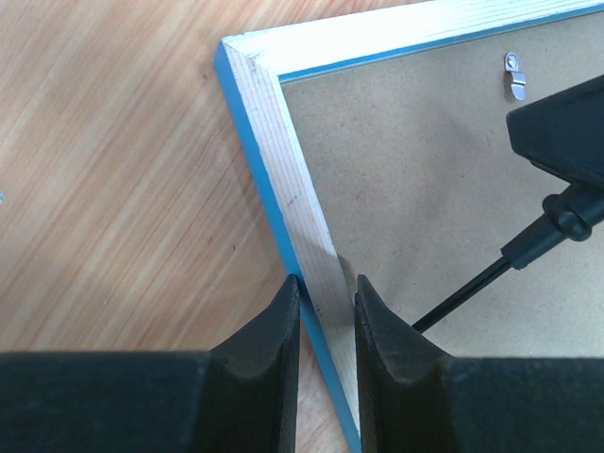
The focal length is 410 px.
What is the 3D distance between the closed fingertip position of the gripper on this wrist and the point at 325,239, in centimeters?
1.8

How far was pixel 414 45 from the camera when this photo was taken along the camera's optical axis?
155 millimetres

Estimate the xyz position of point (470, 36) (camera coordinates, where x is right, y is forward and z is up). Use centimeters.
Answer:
(7.1, 16.6, 8.0)

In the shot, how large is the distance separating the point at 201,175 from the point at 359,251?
0.210ft

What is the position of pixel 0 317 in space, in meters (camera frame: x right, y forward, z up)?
(-0.090, 0.128, -0.027)

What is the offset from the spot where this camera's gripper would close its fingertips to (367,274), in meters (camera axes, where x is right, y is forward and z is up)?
(0.014, 0.008, 0.002)

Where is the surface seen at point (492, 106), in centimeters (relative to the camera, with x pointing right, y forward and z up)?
(8.5, 17.6, 5.4)

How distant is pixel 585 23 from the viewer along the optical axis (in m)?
0.195

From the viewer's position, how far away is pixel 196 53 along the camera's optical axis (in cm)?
14.6

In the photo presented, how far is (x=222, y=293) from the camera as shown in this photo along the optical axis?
5.85 inches

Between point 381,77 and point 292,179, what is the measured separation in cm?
5.9

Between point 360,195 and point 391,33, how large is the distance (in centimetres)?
6.1

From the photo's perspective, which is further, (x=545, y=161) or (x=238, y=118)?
(x=238, y=118)

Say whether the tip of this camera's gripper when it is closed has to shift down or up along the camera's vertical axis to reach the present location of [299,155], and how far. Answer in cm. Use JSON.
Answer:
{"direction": "up", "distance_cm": 4.4}

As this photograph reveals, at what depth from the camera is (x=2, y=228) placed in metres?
0.129

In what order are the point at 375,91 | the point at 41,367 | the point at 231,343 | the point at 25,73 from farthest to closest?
the point at 375,91
the point at 25,73
the point at 231,343
the point at 41,367

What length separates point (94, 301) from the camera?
0.136 metres

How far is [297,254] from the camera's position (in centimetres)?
13.8

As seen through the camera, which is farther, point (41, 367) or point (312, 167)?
point (312, 167)

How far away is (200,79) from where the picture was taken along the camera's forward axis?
0.146 metres

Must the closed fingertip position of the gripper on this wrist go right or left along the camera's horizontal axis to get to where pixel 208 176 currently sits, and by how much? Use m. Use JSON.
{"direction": "left", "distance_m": 0.044}

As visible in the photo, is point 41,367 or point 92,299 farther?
point 92,299

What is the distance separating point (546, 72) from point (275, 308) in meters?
0.176

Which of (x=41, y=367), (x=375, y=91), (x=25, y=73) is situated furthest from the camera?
(x=375, y=91)

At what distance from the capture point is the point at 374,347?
0.272ft

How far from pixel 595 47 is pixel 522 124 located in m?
0.139

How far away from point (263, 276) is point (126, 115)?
72mm
